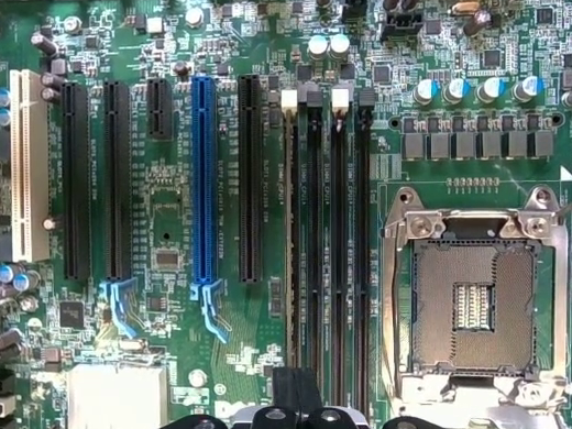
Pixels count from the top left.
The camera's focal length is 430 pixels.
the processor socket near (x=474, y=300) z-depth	7.3 inches
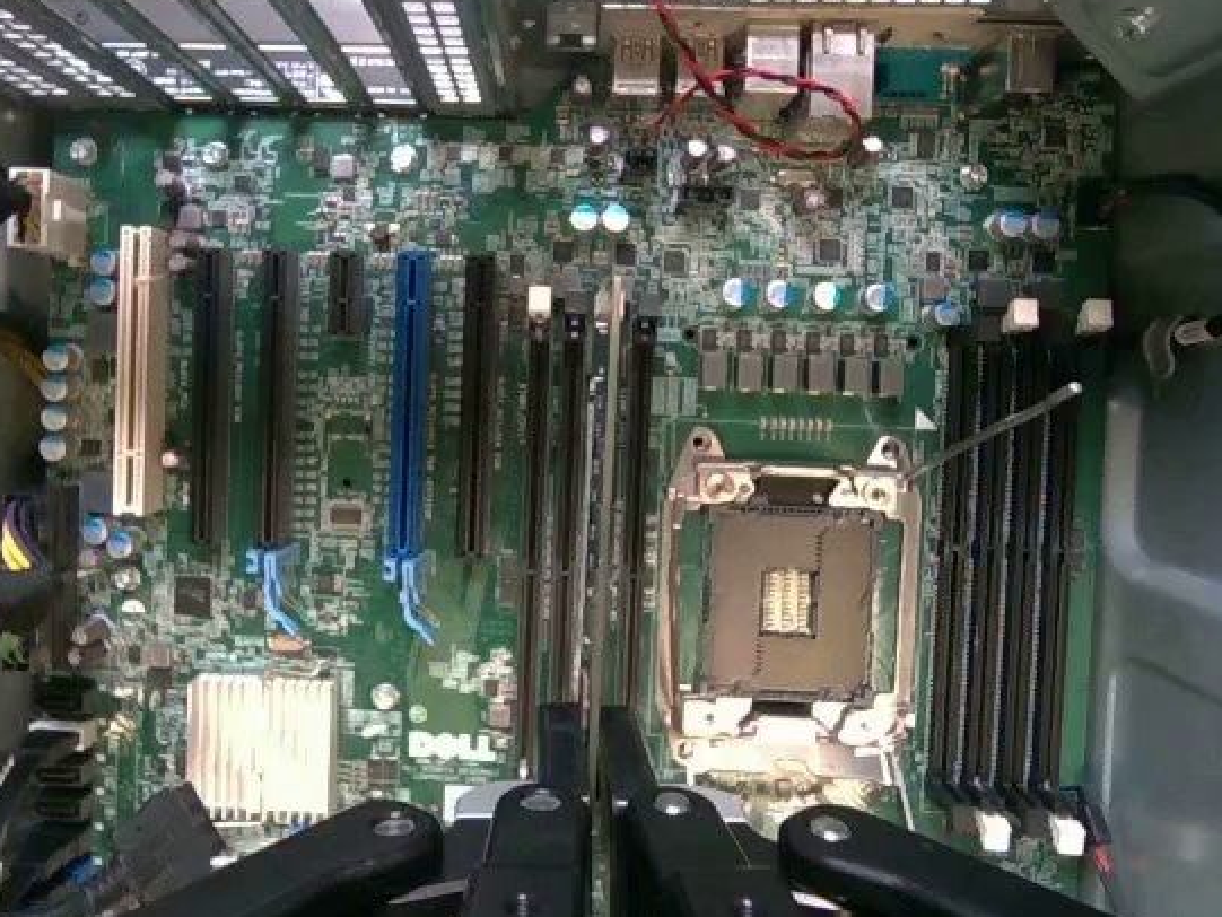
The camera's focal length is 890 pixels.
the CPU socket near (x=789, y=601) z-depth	10.5 inches
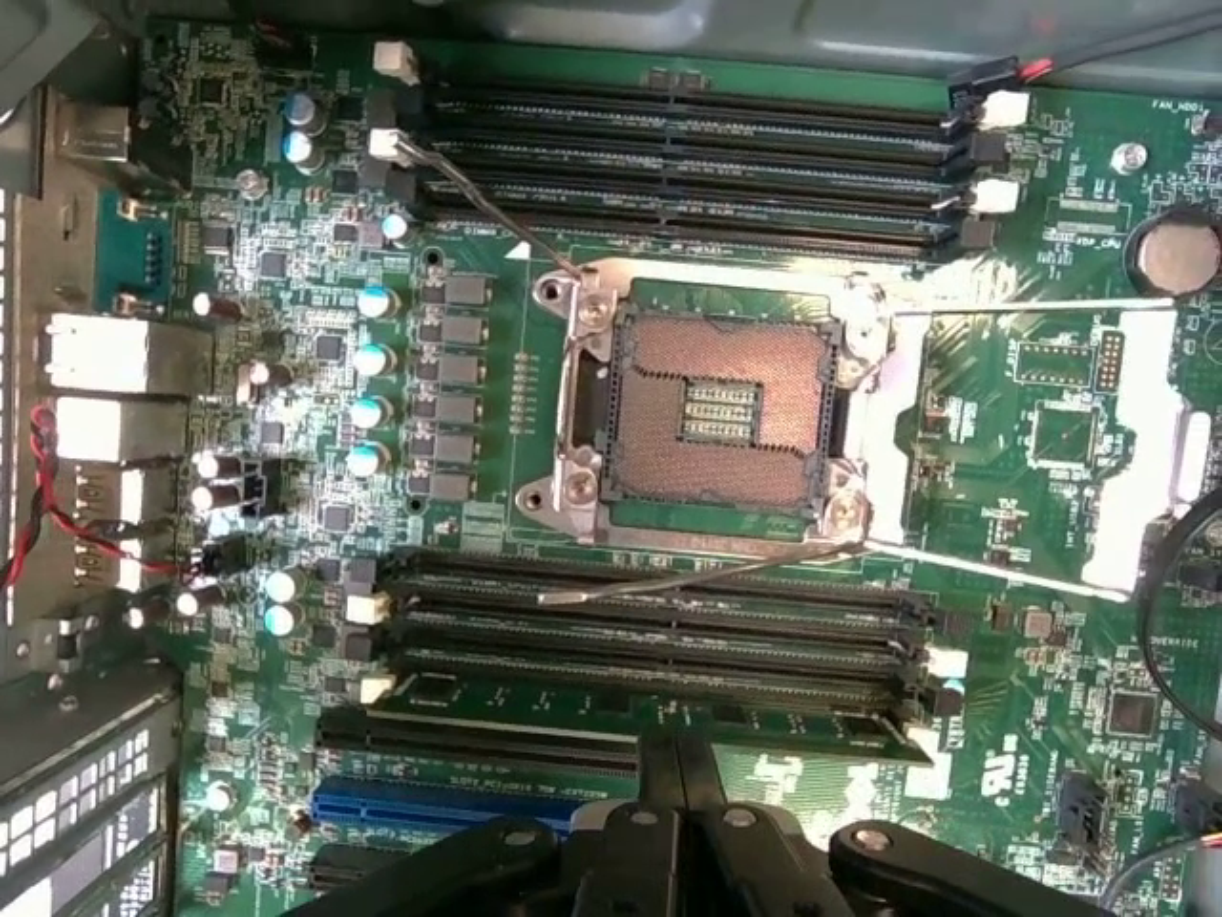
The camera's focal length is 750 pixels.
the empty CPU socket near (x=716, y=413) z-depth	7.9 inches
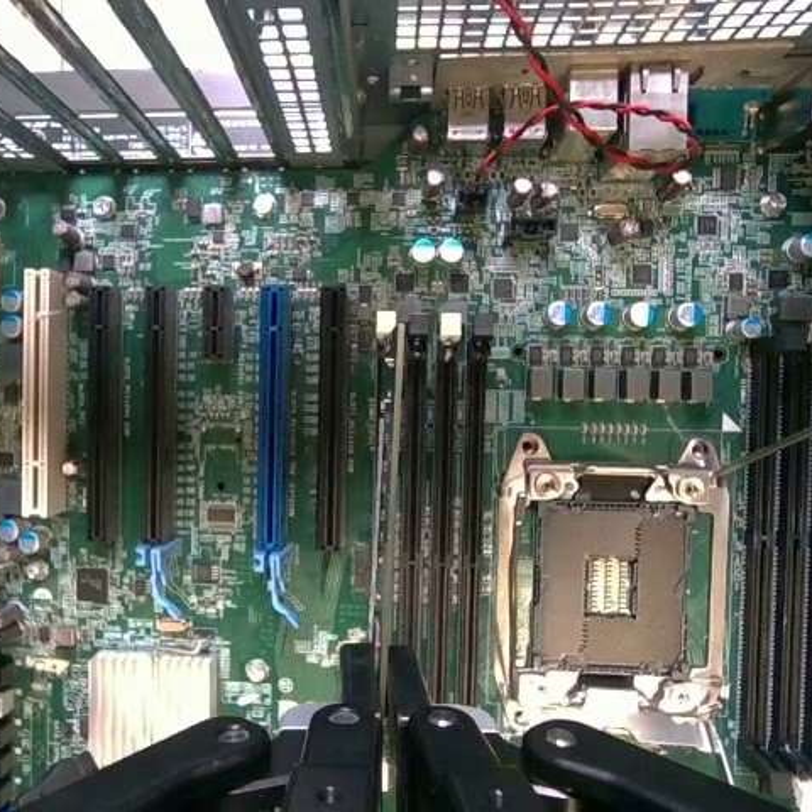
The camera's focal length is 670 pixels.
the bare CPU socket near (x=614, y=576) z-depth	8.9 inches
